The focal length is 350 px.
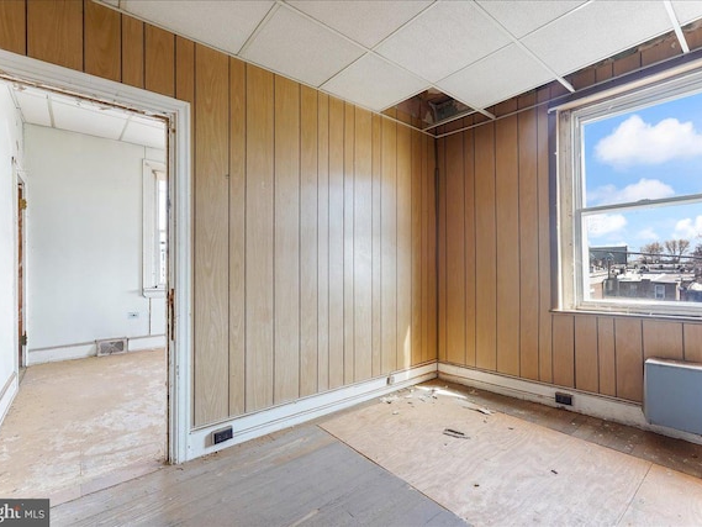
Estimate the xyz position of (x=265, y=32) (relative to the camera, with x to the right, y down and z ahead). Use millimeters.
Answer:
(-528, -1438, 2181)

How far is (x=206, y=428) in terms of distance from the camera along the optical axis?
2311 millimetres

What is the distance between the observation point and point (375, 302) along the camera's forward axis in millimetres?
3343

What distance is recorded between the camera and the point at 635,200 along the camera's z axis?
2685 millimetres

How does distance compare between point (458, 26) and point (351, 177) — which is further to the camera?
point (351, 177)

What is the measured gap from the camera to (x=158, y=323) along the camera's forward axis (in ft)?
17.4

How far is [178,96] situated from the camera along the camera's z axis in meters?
2.23

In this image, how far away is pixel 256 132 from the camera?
8.41 feet

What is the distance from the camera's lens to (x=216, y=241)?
2.38m

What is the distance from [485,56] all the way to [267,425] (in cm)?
307

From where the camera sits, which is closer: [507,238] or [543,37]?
[543,37]

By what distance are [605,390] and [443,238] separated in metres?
1.98

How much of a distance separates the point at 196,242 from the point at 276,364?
42.2 inches

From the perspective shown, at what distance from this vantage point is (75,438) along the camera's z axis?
2.54 m

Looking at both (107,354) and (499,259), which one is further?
(107,354)

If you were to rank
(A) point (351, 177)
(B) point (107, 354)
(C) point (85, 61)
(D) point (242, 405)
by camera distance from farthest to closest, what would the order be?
(B) point (107, 354) → (A) point (351, 177) → (D) point (242, 405) → (C) point (85, 61)

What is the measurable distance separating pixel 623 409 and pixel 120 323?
5884 millimetres

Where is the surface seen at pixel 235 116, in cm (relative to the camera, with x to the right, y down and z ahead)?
(-81, -103, 246)

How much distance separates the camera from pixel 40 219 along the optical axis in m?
4.49

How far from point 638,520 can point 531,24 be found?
8.95 ft

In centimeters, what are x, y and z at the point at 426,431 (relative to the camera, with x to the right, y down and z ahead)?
(57, 126, 260)

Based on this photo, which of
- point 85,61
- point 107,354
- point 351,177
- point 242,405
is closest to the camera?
point 85,61

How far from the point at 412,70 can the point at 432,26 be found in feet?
1.55
